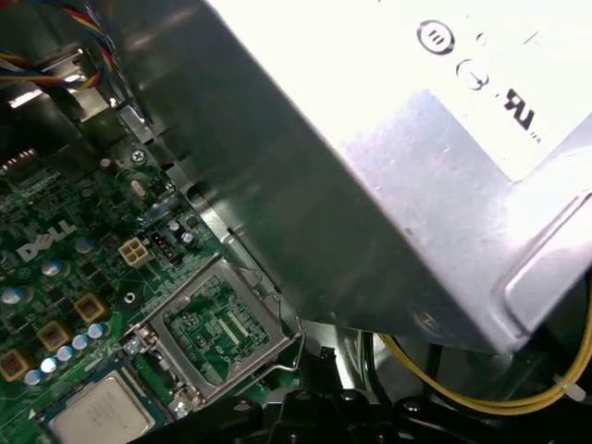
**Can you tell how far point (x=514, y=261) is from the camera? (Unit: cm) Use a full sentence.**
In camera coordinates, point (x=514, y=261) has a depth of 5.1 cm.

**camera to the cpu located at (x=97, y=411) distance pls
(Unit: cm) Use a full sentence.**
The distance between the lens and the cpu located at (x=97, y=411) is 15.5 cm.

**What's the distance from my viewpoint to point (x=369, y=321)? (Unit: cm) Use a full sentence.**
Point (x=369, y=321) sits 9.1 cm from the camera.

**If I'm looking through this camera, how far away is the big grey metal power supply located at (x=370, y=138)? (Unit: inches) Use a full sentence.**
In this image, the depth of the big grey metal power supply located at (x=370, y=138) is roughly 2.0 in.

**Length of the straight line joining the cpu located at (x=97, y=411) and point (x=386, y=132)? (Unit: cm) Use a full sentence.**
The actual distance between the cpu located at (x=97, y=411) and point (x=386, y=132) is close to 16.9 cm.

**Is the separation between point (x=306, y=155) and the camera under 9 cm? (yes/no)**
yes

